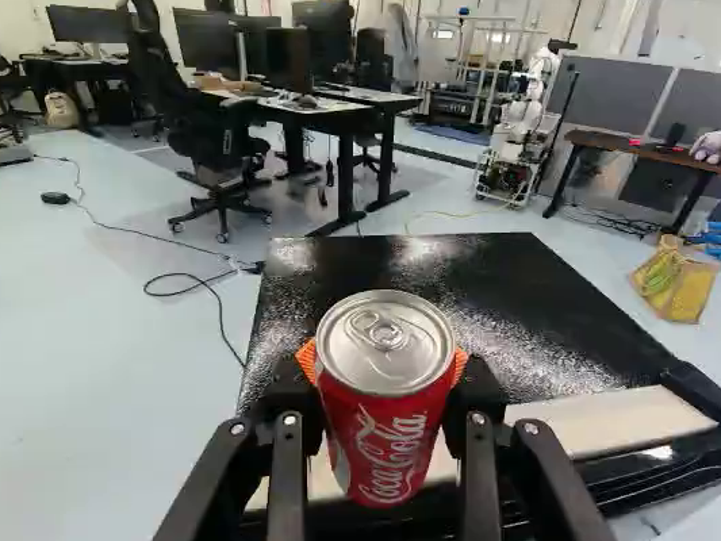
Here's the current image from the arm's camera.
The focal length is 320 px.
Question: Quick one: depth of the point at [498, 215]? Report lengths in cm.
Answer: 271.7

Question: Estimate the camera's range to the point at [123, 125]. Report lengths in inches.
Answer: 181.5

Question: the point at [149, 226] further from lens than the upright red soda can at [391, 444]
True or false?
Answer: True

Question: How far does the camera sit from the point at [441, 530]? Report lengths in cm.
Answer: 21.8

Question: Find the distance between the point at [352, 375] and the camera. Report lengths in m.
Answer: 0.119

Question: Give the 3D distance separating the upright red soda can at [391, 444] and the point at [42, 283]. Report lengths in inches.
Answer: 87.1

